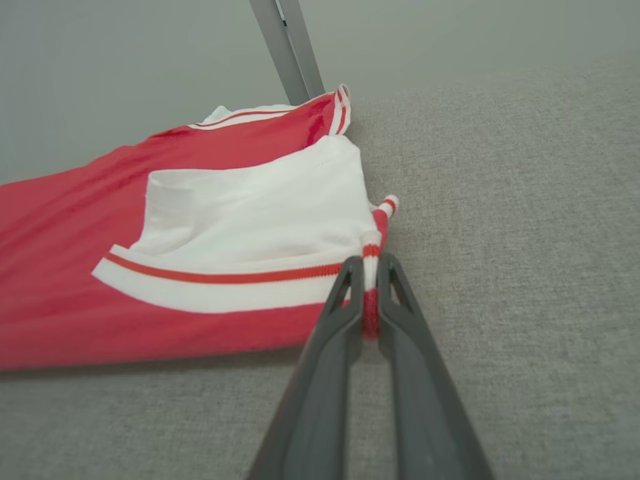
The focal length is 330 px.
measured depth of the grey metal post near (289, 46) = 563 mm
dist the grey metal post near (289, 46) to the spot at (115, 453) = 597 mm
spatial distance the spot at (220, 301) to the spot at (269, 319) = 24 mm
closest to lens, the spot at (36, 387) or the spot at (541, 455) = the spot at (541, 455)
